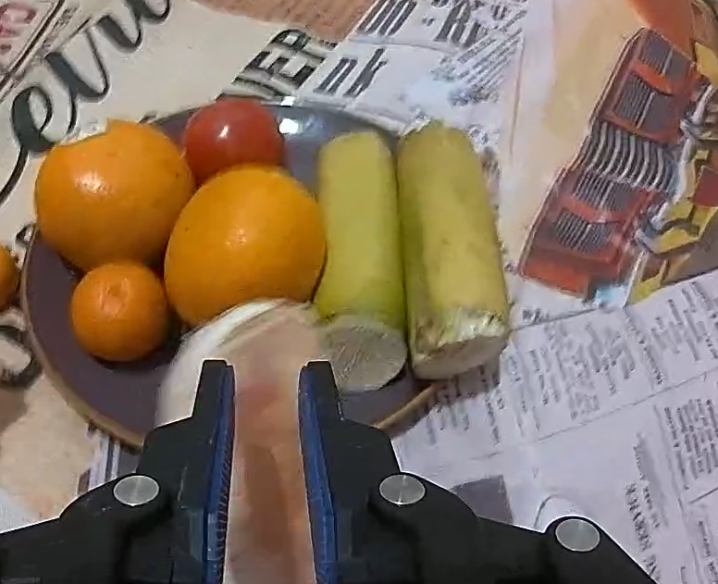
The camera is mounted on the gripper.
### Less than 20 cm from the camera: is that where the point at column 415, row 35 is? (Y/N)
N

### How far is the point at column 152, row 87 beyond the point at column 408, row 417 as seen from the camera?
12.3 cm

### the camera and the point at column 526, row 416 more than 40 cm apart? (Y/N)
N

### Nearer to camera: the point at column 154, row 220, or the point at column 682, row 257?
the point at column 154, row 220

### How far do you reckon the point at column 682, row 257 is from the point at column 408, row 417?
15.9 cm

